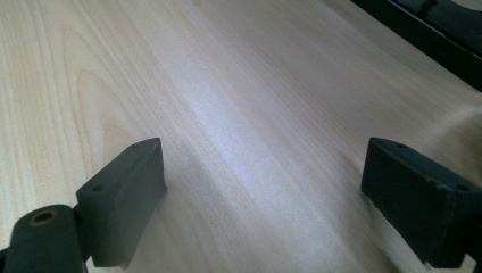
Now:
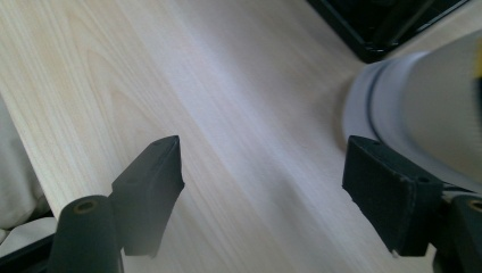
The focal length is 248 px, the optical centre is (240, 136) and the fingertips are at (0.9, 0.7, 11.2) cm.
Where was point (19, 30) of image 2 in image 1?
out of view
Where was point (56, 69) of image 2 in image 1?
[28, 93]
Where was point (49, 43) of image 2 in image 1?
[27, 61]
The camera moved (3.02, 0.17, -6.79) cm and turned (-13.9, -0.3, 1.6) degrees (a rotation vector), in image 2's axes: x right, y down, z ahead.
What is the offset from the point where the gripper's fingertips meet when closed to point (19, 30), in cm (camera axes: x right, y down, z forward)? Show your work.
Same point in image 1: out of view, so can't triangulate
Depth by eye ≈ 19.5 cm
Right of the camera = (x − centre x) × depth ÷ focal length = (19 − 240) × 19.5 ÷ 248 = -17.4 cm
Down from the camera = (y − centre y) × depth ÷ focal length = (30 − 136) × 19.5 ÷ 248 = -8.3 cm
Offset = (right, down, depth) − fingertips = (-17.4, -8.3, 19.5) − (0.9, 0.7, 11.2) = (-18.3, -9.0, 8.3) cm
If I closed now, would that point be between the fingertips? no
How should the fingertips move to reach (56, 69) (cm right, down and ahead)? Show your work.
Same point in image 1: (28, 93)
Lens distortion: small
Corrected for the turn = (28, 93) rotated by (13.9, 0.3, -1.6) degrees = (13, 34)
Disparity in x = 13 − 56 = -43 px
Pixels from centre = 13 − 240 = -227 px
Depth = (focal length × move right − pixels from centre × move ahead) ÷ disparity = (248 × 3.02 − (-227) × (-6.79)) ÷ (-43) = (748.96 − 1541.33) ÷ (-43) = -792.37 ÷ (-43) = 18.4 cm
Right of the camera ≈ -13.8 cm
Down from the camera ≈ -5.0 cm
Offset = (right, down, depth) − fingertips = (-13.8, -5.0, 18.4) − (0.9, 0.7, 11.2) = (-14.7, -5.7, 7.2) cm
If I closed now, would that point be between the fingertips? no
